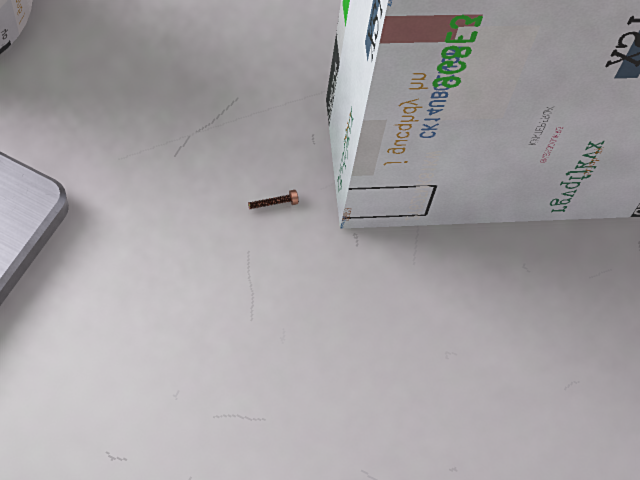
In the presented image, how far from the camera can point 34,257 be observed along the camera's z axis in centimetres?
40.5

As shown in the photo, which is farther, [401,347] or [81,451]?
[401,347]

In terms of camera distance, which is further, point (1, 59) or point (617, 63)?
point (1, 59)

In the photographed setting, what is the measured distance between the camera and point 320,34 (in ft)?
1.528

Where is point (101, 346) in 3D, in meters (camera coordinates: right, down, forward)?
(-0.076, 0.037, 0.395)

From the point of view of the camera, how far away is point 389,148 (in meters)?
0.376

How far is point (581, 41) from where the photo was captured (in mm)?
332

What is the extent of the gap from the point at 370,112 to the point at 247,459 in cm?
12.4

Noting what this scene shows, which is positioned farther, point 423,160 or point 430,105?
point 423,160

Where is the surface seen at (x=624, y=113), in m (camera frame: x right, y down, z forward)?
(0.099, -0.041, 0.369)

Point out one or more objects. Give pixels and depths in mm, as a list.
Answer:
- bolt (276, 200): 424 mm

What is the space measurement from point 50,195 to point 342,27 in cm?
12.1

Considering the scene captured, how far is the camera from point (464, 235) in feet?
1.403

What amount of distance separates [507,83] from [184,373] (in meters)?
0.148

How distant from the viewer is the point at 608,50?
0.337m

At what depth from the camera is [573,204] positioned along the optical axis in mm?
423

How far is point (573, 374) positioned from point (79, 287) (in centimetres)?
18.0

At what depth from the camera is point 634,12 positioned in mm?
321
